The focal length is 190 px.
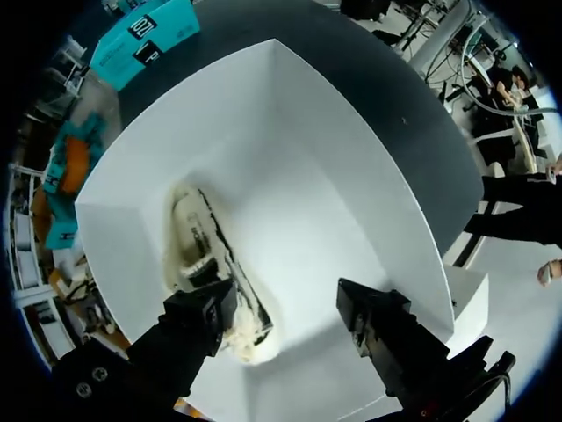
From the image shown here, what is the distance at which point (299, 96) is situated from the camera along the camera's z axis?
175mm

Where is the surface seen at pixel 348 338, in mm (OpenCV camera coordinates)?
(97, 193, 234)

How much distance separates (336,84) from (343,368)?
1.529 ft

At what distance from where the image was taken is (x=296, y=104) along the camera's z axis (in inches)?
7.68

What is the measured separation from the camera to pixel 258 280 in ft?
0.795

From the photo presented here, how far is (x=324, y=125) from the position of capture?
178 millimetres

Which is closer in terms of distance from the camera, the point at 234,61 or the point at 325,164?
the point at 234,61

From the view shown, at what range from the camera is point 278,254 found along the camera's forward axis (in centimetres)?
24.6

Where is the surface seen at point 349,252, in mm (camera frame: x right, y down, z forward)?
(91, 52, 253)

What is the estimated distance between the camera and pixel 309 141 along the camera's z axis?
236mm

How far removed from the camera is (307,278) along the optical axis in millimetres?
247

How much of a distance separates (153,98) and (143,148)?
220 mm

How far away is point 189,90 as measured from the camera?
13.2cm

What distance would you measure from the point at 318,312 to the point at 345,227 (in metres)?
0.132

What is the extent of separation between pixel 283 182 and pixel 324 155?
0.219ft

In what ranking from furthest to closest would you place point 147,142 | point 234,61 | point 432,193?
1. point 432,193
2. point 147,142
3. point 234,61

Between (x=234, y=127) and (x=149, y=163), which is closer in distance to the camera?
(x=149, y=163)
